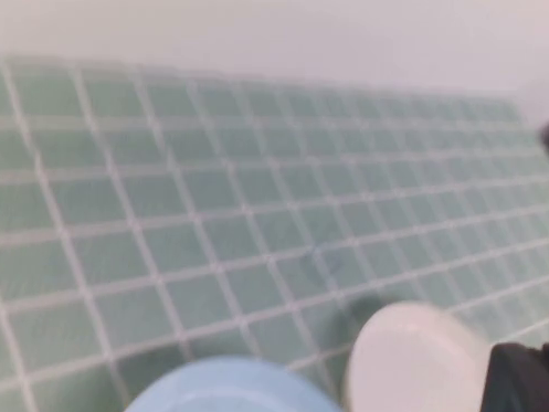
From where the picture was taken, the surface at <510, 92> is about 77.9 cm away.
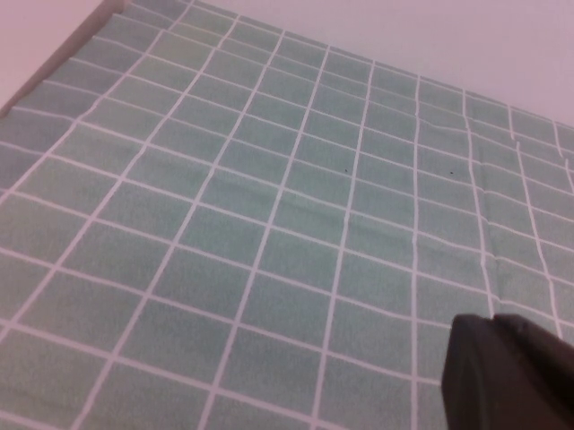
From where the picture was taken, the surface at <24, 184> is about 32.4 cm away.
